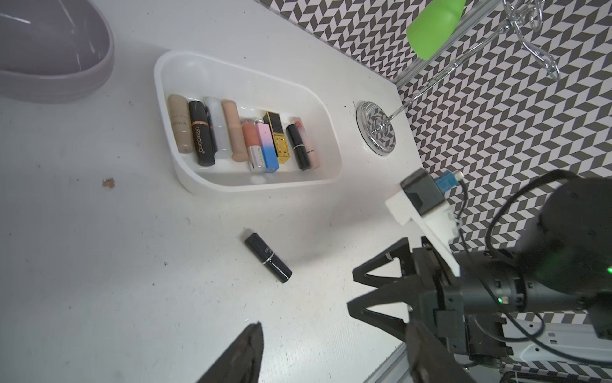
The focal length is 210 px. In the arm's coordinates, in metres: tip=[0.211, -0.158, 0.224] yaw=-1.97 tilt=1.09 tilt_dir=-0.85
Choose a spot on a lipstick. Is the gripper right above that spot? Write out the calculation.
Lipstick: at (268, 257)
Where the gripper would land: (206, 321)
Gap right in the picture ≈ 0.058 m
Gap up in the picture ≈ 0.073 m
Picture right, in the arm's axes = (cos(yaw), sin(yaw)) = (cos(-1.97), sin(-1.97)) = (-0.389, -0.921)
Picture up, in the arm's axes = (-sin(yaw), cos(yaw)) = (0.921, -0.389)
Move = gap right · picture right + gap up · picture up = 0.058 · (-0.389, -0.921) + 0.073 · (0.921, -0.389) = (0.045, -0.082) m
New position = tip + move = (0.211, -0.158) + (0.045, -0.082) = (0.256, -0.240) m
Length of the move = √(0.045² + (-0.082)²) = 0.094 m
Lined up (within 0.02 m)? 0.094 ≥ 0.02, so no
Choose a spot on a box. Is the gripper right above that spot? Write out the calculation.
Box: at (232, 83)
Where the gripper would land: (206, 321)
Gap right in the picture ≈ -0.041 m (measured parallel to the ground, though from here the point appears right of the landing spot)
Gap up in the picture ≈ 0.290 m
Picture right, in the arm's axes = (cos(yaw), sin(yaw)) = (cos(-1.97), sin(-1.97)) = (-0.389, -0.921)
Picture up, in the arm's axes = (-sin(yaw), cos(yaw)) = (0.921, -0.389)
Move = gap right · picture right + gap up · picture up = -0.041 · (-0.389, -0.921) + 0.290 · (0.921, -0.389) = (0.283, -0.075) m
New position = tip + move = (0.211, -0.158) + (0.283, -0.075) = (0.494, -0.233) m
Length of the move = √(0.283² + (-0.075)²) = 0.293 m
Lined up (within 0.02 m)? 0.293 ≥ 0.02, so no
